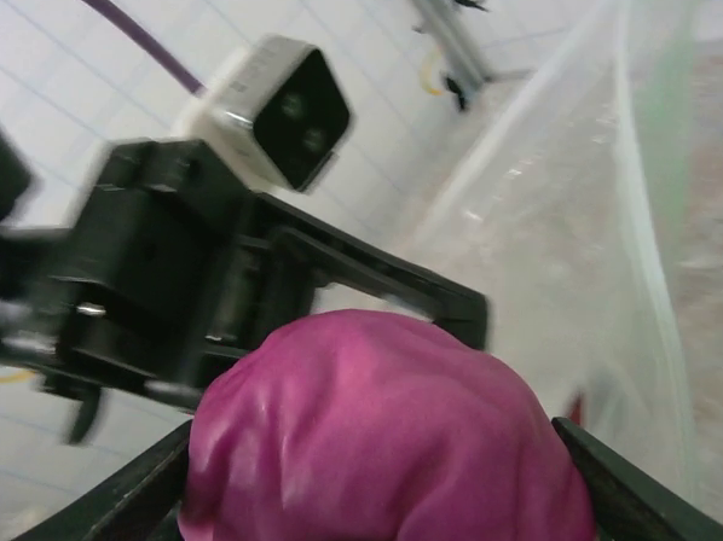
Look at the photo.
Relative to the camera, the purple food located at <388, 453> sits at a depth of 2.5 inches.
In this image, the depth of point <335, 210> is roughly 29.6 inches.
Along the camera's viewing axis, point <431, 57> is 30.4 inches out.
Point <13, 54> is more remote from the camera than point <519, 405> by 17.4 inches.
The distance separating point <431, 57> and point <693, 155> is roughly 18.2 inches.
